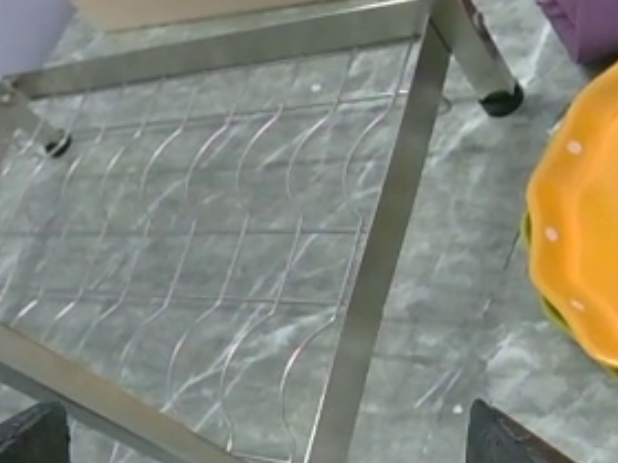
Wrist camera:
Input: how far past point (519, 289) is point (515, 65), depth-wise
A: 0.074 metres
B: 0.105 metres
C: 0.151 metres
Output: A
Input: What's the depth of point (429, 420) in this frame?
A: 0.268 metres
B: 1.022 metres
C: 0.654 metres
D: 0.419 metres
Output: D
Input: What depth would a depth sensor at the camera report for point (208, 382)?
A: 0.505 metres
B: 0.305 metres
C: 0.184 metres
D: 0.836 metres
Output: A
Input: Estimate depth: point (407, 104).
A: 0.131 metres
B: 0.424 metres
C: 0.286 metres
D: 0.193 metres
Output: B
